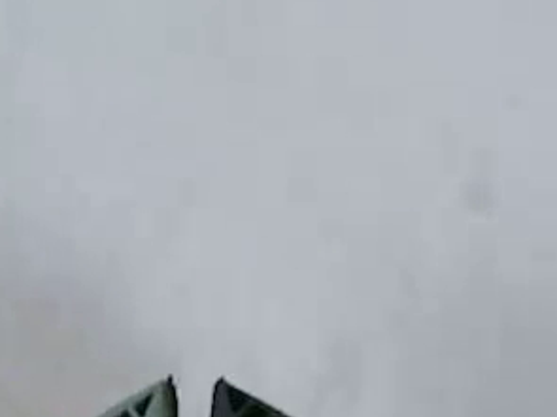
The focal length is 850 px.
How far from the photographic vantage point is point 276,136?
0.194 m

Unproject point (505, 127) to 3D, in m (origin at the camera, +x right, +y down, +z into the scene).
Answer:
(0.054, -0.019, 0.210)

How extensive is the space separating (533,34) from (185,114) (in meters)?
0.094

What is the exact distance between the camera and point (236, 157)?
190 millimetres

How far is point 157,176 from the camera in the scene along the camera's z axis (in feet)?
0.601

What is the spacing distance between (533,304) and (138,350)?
8.8 cm

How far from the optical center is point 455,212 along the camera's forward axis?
0.198 m

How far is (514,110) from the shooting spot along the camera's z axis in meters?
0.213

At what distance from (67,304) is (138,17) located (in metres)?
0.071

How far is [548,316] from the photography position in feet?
0.632

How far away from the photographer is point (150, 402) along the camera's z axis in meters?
0.122

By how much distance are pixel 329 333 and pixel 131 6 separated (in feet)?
0.289

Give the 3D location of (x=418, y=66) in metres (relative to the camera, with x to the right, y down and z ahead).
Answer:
(0.034, -0.034, 0.211)

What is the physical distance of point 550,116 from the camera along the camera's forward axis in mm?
215

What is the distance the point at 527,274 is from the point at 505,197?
0.019 metres

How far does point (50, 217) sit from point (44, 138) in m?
0.018

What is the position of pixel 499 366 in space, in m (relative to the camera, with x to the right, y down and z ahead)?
(0.047, 0.034, 0.185)

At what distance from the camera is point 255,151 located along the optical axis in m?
0.191
